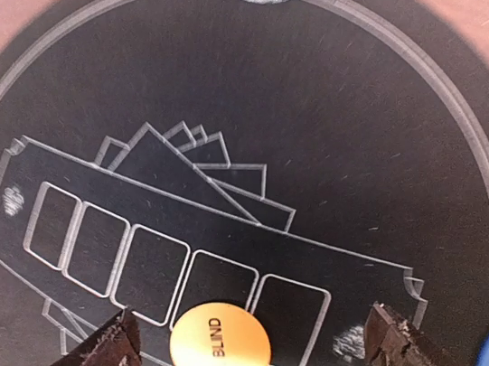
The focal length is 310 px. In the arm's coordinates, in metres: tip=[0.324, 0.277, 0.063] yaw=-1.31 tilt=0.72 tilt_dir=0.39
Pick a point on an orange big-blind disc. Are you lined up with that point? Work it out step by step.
Orange big-blind disc: at (219, 342)
Where the gripper would land if lowered straight down: (265, 308)
Gap right in the picture ≈ -0.022 m
Gap up in the picture ≈ -0.017 m
Picture right, in the arm's axes = (cos(yaw), sin(yaw)) = (cos(-1.31), sin(-1.31)) = (0.258, -0.966)
Picture up, in the arm's axes = (-sin(yaw), cos(yaw)) = (0.966, 0.258)
Move = gap right × picture right + gap up × picture up = -0.022 × (0.258, -0.966) + (-0.017) × (0.966, 0.258) = (-0.022, 0.017) m
New position = tip + move = (0.324, 0.277) + (-0.022, 0.017) = (0.302, 0.294) m
Length of the move = √((-0.022)² + 0.017²) = 0.028 m
Lined up (within 0.02 m)? 0.028 ≥ 0.02, so no
